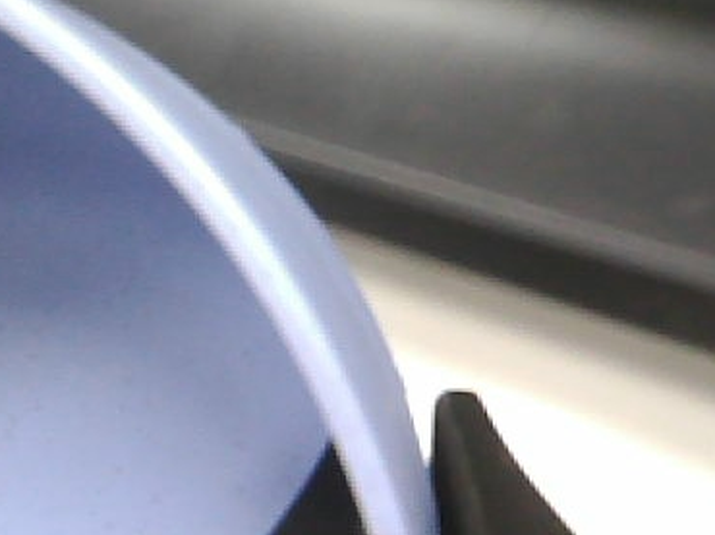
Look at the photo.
[request] So how far away from us is the periwinkle-blue bowl seen at (4,404) in this picture, in millimetres? Answer in JSON.
[reply] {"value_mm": 163}
[request] The spot at (153,369) is how far from the camera, in millimetres? Answer in JSON.
[reply] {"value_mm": 154}
[request] I'm wondering how far the periwinkle-blue bowl seen at (4,404) is from the spot at (182,253). Give it in millimetres. Answer in JSON.
[reply] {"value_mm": 43}
